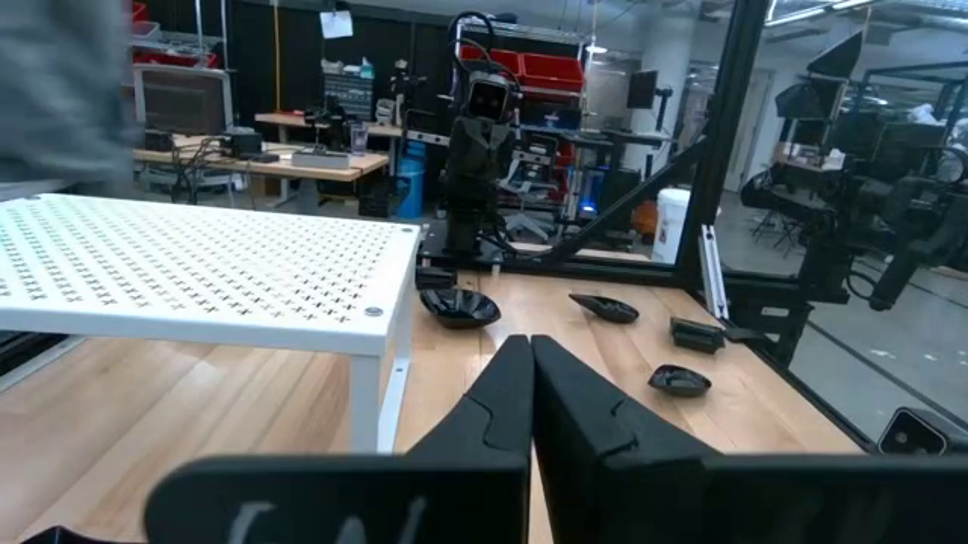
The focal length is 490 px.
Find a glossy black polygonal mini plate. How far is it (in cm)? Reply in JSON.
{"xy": [462, 309], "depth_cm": 57.5}
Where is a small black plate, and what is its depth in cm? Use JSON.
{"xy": [673, 378], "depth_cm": 48.2}
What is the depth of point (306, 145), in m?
2.24
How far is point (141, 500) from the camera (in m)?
0.29
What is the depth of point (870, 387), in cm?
242.8
